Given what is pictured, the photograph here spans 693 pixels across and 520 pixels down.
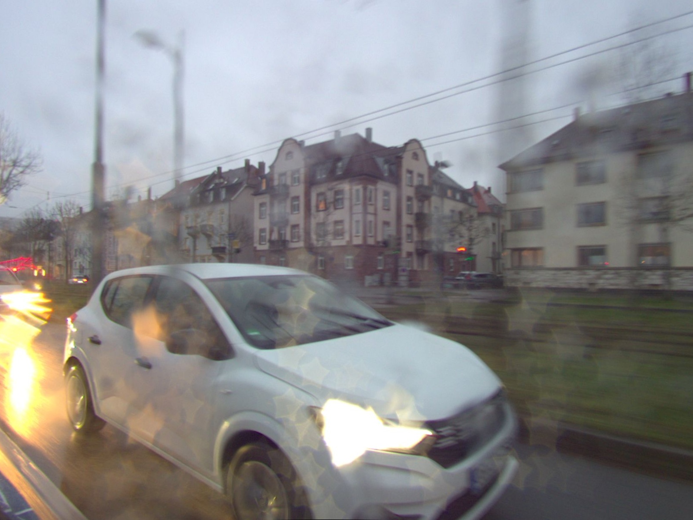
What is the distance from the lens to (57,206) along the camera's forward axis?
4547cm

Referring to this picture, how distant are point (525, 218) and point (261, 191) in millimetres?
33729

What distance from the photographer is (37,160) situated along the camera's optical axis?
23000 millimetres

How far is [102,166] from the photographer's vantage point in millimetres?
12530

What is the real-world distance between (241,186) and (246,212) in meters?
3.87

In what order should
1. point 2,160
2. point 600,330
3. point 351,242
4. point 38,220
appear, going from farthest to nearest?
point 38,220 → point 351,242 → point 2,160 → point 600,330

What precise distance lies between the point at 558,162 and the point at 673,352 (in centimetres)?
3108

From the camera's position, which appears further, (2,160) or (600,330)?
(2,160)

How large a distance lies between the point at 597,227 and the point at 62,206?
50987 mm

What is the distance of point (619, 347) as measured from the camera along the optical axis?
7.55 m

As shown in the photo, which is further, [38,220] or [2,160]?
[38,220]

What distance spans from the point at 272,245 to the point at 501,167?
29.3 meters

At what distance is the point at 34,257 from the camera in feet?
181

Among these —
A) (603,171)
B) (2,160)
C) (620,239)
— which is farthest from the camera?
(603,171)

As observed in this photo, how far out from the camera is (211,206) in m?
65.6

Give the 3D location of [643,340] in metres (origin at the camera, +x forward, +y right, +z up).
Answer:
(8.48, 5.68, -1.49)

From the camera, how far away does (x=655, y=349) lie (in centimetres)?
750

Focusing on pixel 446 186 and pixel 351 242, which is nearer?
pixel 351 242

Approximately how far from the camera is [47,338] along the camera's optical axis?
356 inches

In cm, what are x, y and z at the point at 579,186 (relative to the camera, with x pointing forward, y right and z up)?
(3359, 1775, 547)

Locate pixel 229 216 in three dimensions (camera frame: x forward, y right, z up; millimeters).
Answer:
(62281, -17012, 6157)

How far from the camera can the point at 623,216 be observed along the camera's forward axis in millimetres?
31776

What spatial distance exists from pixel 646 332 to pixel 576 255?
2658 centimetres
